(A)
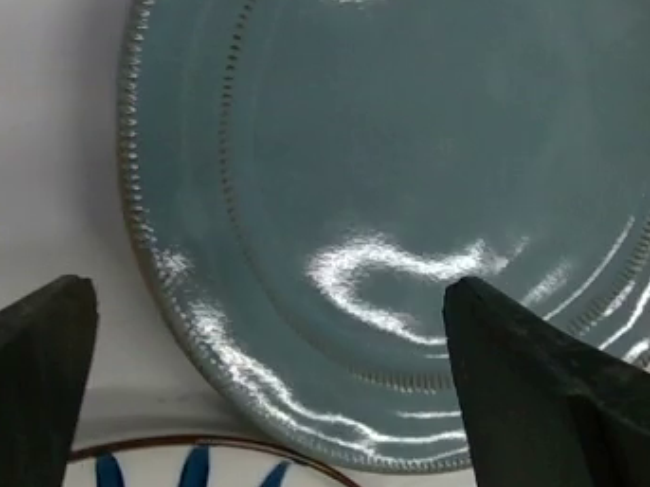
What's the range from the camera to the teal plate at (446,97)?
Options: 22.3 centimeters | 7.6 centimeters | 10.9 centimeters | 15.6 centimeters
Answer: 22.3 centimeters
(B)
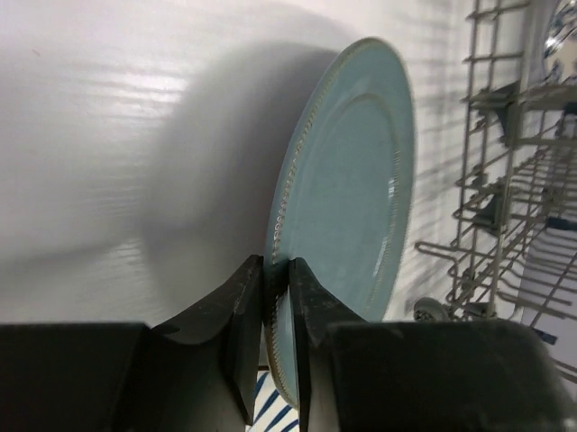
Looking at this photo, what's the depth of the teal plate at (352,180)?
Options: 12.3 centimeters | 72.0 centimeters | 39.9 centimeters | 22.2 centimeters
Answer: 22.2 centimeters
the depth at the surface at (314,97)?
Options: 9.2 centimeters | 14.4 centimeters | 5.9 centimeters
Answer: 14.4 centimeters
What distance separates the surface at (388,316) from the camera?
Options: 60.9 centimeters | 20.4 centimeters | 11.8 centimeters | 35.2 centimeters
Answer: 35.2 centimeters
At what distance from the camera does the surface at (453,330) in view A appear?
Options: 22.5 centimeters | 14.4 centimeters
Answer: 14.4 centimeters
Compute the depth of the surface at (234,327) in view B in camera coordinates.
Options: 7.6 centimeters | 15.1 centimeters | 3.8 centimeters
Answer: 7.6 centimeters
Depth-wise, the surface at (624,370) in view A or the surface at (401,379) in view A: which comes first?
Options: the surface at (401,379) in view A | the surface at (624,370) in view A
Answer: the surface at (624,370) in view A
